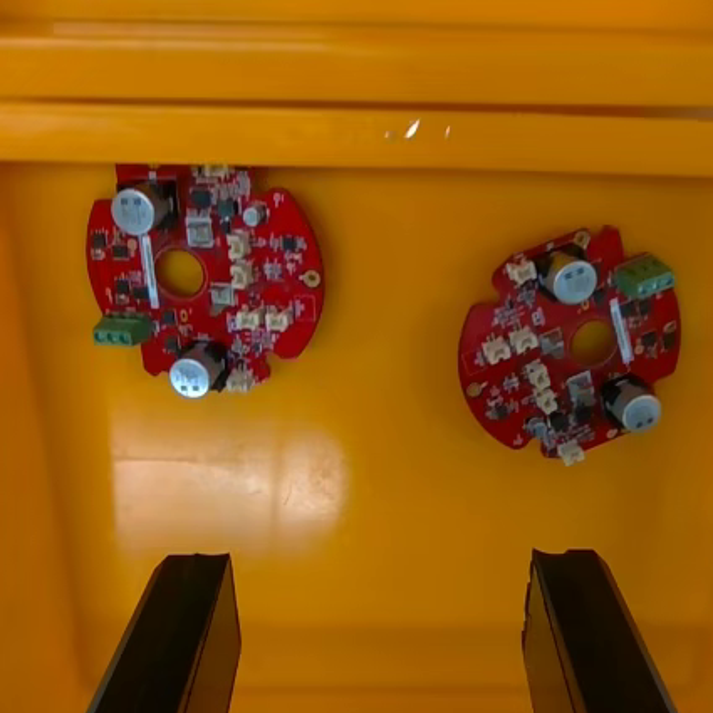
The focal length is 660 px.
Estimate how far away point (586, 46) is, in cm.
16.6
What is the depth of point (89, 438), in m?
0.273
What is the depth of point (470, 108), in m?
0.172
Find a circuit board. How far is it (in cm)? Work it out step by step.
Location: (519, 369)
Edges: (491, 435), (636, 256)
Span in the image = sqrt((636 - 491)^2 + (435 - 256)^2) = 230 px
Actual span ≈ 8.8 cm
Depth = focal length * actual span / span in the image = 660 * 8.8 / 230 = 25.3 cm
